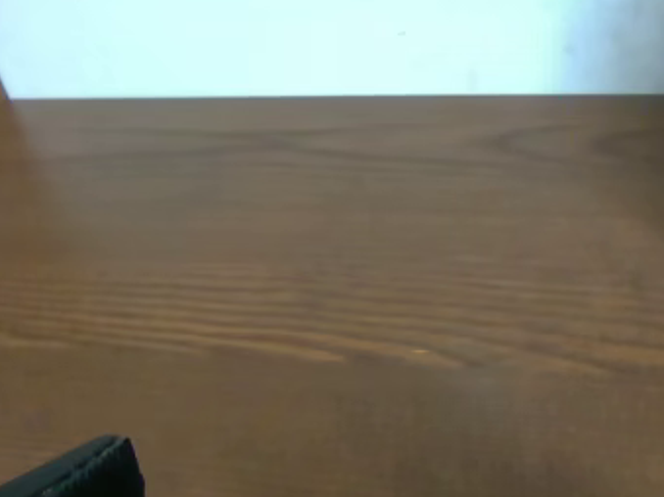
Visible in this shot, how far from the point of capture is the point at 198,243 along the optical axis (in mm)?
461

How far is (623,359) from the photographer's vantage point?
0.312m

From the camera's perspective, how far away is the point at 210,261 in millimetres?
441

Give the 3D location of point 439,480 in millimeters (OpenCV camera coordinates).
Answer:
(48, 102, 276)

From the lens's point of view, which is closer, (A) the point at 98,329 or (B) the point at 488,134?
(A) the point at 98,329

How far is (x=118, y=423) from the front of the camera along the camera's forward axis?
0.337 m

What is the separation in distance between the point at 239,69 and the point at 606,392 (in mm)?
491

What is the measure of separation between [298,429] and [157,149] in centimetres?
35.5

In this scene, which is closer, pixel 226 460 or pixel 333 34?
pixel 226 460

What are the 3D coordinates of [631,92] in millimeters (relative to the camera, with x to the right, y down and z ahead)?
(282, -148, 563)

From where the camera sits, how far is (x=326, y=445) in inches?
11.94

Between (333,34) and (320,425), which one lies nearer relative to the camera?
(320,425)

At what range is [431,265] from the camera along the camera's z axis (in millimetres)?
400

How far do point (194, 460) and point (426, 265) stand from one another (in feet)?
0.580

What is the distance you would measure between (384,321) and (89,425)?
0.521 feet

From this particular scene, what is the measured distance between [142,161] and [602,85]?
1.377 feet

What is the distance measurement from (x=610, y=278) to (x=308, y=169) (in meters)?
0.259

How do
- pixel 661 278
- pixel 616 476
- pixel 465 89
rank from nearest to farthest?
pixel 616 476, pixel 661 278, pixel 465 89

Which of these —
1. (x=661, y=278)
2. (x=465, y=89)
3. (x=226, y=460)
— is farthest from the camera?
(x=465, y=89)

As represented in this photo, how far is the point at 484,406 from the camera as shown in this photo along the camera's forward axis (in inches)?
11.96

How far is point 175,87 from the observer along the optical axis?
68.8 centimetres

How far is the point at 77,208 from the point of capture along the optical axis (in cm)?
52.5

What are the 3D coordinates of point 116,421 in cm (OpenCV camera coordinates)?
(-10.5, 8.7, 33.9)
